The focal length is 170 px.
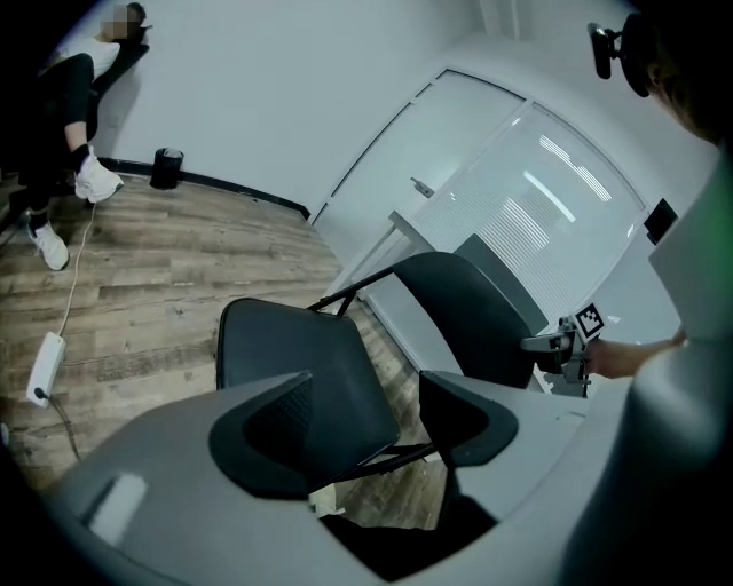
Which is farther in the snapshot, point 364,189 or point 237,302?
point 364,189

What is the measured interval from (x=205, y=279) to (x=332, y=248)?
124.7 cm

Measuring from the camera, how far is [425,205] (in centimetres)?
122.0

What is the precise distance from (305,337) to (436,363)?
4.027 ft

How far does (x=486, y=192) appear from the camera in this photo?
38.65 inches

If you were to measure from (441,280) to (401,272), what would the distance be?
11.0 centimetres

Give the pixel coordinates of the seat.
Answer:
[299,367]

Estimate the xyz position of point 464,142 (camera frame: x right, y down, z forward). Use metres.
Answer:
(0.795, -1.181, 1.008)

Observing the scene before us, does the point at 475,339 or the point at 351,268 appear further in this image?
the point at 351,268

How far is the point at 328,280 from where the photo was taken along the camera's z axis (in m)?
1.364

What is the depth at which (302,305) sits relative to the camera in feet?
3.321

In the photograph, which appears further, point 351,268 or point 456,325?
point 351,268

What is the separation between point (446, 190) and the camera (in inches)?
44.48

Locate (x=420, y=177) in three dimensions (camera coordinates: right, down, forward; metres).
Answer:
(0.460, -0.920, 1.229)

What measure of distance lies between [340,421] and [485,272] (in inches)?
46.19

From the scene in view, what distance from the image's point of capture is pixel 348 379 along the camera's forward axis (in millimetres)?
392

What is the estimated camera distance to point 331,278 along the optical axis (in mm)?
1420

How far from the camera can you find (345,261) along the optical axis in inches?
65.88
